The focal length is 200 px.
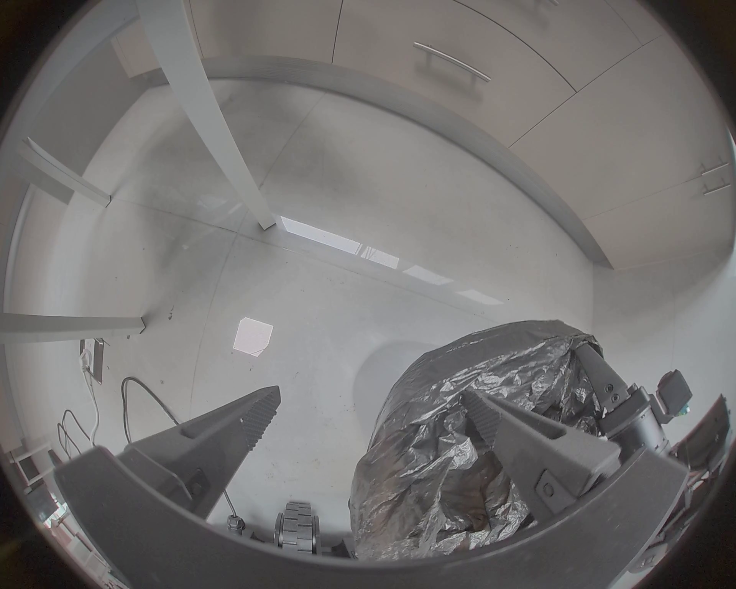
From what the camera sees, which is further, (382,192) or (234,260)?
(382,192)

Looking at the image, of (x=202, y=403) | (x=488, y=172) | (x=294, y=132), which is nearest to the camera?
(x=202, y=403)

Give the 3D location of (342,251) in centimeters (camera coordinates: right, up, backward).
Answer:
(-4.4, 7.9, -35.0)

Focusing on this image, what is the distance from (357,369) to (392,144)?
0.50 meters

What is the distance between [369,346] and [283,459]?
0.905 ft

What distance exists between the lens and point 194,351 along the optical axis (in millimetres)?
272

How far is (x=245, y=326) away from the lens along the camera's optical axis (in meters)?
0.30

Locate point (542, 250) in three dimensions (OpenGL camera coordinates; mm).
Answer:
(558, 140, -490)

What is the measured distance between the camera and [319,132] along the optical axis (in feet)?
1.19

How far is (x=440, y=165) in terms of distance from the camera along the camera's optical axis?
42.3cm

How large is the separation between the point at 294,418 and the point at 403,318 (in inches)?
10.59

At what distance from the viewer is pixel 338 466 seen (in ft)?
1.01

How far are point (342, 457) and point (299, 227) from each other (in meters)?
0.44

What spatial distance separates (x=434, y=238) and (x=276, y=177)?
0.35m

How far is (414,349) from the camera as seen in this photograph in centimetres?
36.3

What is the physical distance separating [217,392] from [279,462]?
0.17 m

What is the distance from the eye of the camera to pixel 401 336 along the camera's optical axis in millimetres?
359

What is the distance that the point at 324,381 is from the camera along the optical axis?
321 mm

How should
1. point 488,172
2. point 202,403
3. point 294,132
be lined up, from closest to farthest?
point 202,403, point 294,132, point 488,172

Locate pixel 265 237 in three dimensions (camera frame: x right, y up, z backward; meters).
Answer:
(-0.182, 0.103, -0.322)

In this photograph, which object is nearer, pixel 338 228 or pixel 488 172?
pixel 338 228

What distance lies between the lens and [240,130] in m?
0.32
